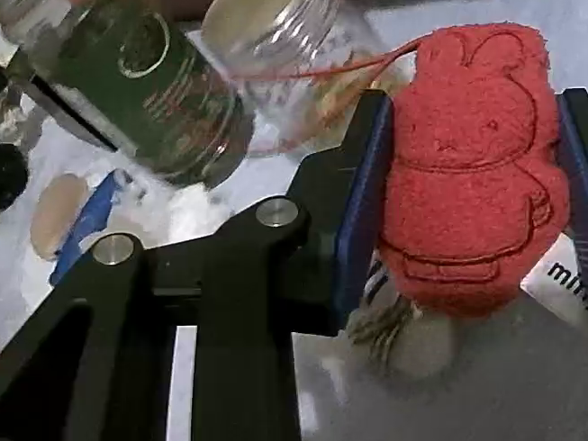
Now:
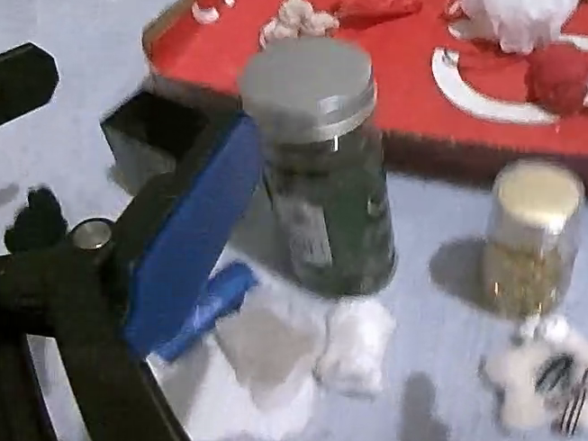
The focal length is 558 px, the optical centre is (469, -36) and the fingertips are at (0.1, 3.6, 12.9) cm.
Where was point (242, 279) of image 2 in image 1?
[109, 191]
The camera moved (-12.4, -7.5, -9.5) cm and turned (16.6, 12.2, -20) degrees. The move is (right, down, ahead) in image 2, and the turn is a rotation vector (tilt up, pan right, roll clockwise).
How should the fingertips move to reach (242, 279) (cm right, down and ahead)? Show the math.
Same point in image 1: (109, 191)
Lens distortion: too large to triangulate
Depth ≈ 22.9 cm
Right of the camera ≈ -11.3 cm
Down from the camera ≈ 15.7 cm
Offset = (right, down, depth) - fingertips = (-11.3, 15.7, 22.9) - (0.1, 3.6, 12.9) = (-11.4, 12.1, 10.0) cm
Between the fingers? no
